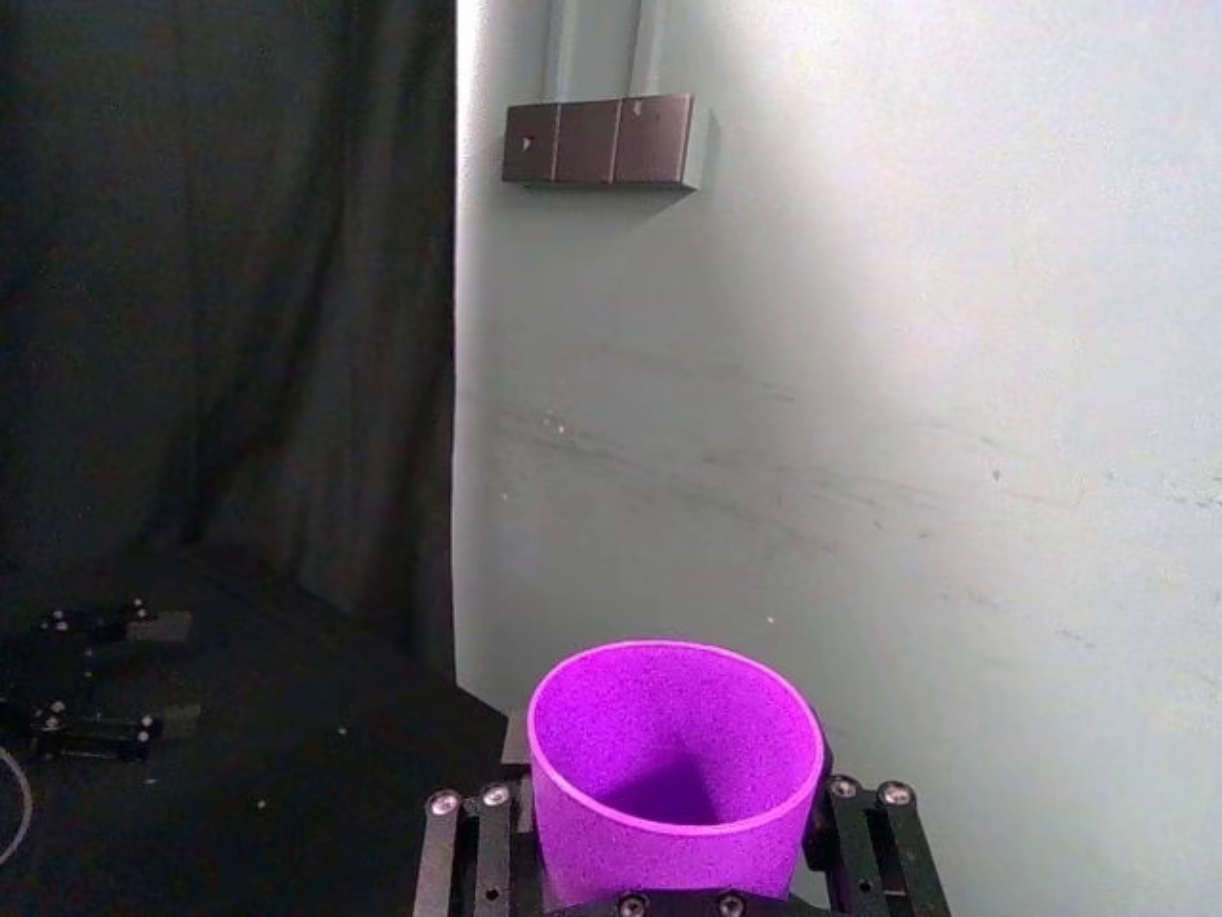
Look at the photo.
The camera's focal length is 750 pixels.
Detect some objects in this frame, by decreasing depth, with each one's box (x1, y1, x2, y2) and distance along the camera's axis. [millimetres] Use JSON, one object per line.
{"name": "brown wall switch", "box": [502, 103, 559, 183], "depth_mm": 902}
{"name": "brown wall switch", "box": [556, 99, 621, 183], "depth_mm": 849}
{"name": "black curtain", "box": [0, 0, 454, 672], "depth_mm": 829}
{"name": "brown wall switch", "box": [615, 94, 695, 185], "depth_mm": 797}

